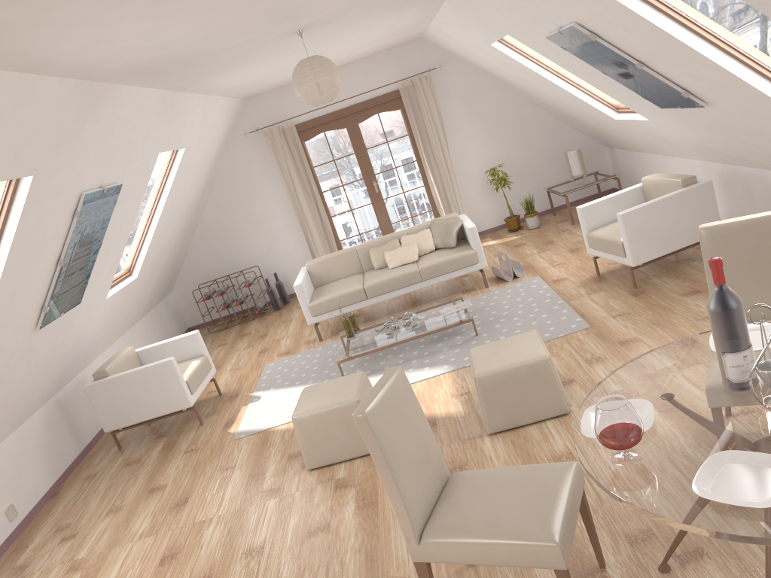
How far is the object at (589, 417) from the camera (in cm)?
214.6
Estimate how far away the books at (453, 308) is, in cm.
569.4
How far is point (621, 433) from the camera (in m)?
1.879
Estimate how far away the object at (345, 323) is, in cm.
579.9
